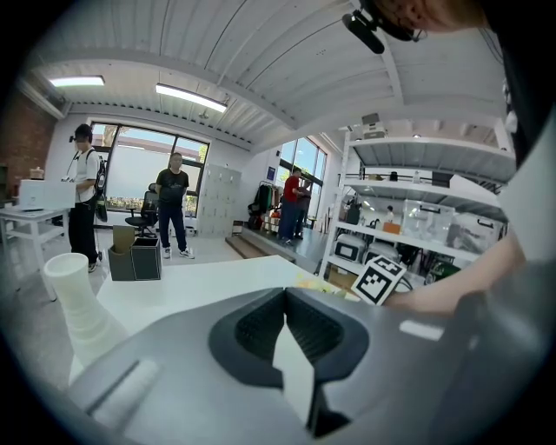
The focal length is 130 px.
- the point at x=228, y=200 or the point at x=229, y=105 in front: the point at x=229, y=105
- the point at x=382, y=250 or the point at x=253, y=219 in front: the point at x=382, y=250
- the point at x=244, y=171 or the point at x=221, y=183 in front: the point at x=221, y=183
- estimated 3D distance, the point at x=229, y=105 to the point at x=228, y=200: 2.15 m
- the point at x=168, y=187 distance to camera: 1.51 m
